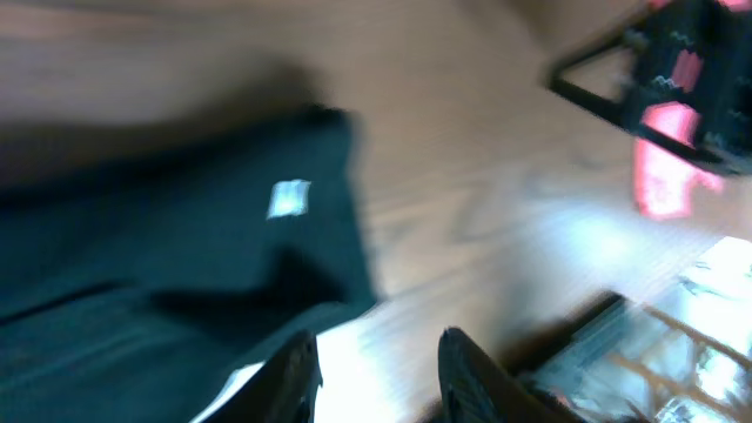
Along the approach direction, how far is the white logo @ (x=288, y=205) past the fingertips? -> 6.9 in
Check whether the black fabric @ (x=162, y=286) sits less than 6 in away from the jaw tips. -> no
Does the white logo @ (x=288, y=205) lie on the left-hand or right-hand side of the gripper? -> left
